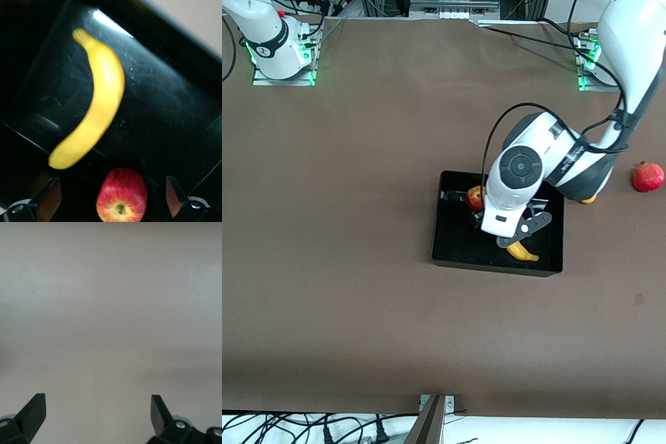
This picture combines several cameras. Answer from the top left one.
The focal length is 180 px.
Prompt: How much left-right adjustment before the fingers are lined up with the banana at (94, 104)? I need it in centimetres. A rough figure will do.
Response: left: 3cm

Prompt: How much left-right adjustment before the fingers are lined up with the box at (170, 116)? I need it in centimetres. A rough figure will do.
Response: right: 7cm

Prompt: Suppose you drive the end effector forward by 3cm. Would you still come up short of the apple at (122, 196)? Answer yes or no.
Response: yes

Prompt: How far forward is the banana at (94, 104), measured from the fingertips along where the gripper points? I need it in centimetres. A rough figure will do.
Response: approximately 6cm

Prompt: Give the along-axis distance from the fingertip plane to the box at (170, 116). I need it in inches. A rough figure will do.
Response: approximately 3in

